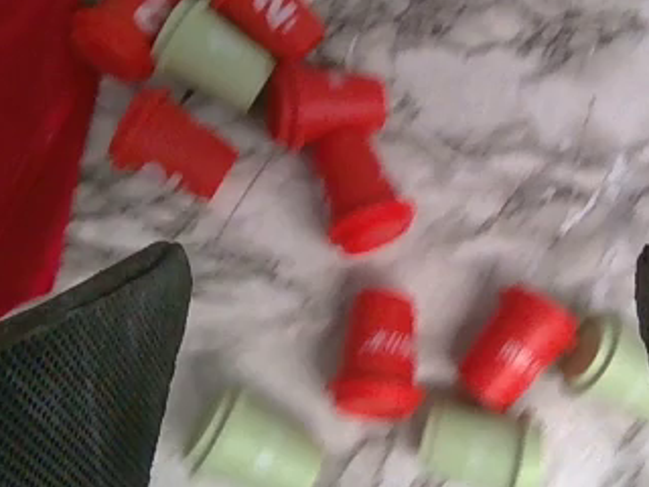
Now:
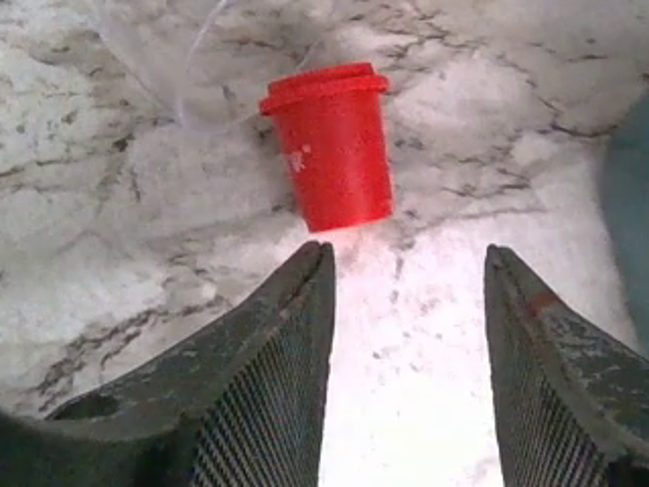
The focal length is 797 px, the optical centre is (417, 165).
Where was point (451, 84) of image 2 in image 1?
out of view
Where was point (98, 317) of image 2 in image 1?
out of view
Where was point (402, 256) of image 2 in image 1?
out of view
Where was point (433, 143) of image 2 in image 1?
out of view
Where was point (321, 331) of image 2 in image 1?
on the gripper
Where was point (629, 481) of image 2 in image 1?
on the gripper
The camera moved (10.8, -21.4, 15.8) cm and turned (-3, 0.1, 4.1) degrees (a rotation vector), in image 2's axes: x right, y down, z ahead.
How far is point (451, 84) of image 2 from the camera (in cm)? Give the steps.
Same point in image 1: out of view, so can't triangulate
Depth ≈ 24.7 cm
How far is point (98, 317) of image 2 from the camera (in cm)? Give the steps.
Same point in image 1: out of view, so can't triangulate
Depth ≈ 21.7 cm
